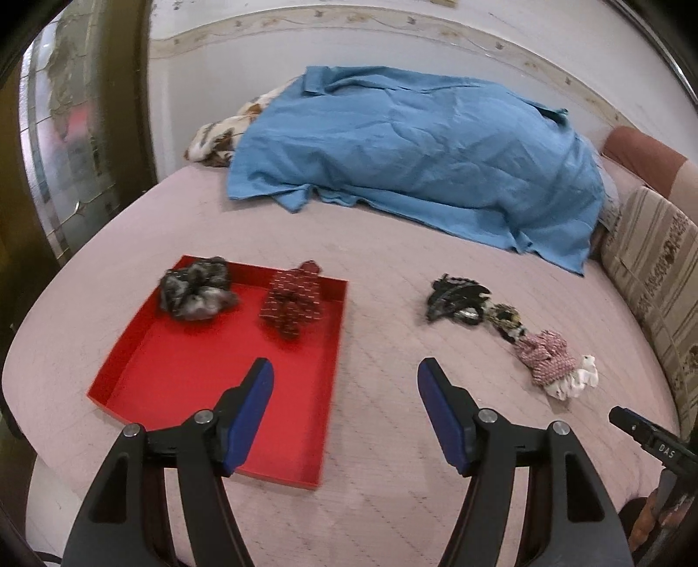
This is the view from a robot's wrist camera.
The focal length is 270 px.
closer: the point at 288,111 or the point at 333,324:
the point at 333,324
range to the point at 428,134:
49.7cm
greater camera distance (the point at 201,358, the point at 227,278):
the point at 227,278
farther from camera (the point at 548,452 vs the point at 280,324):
the point at 280,324
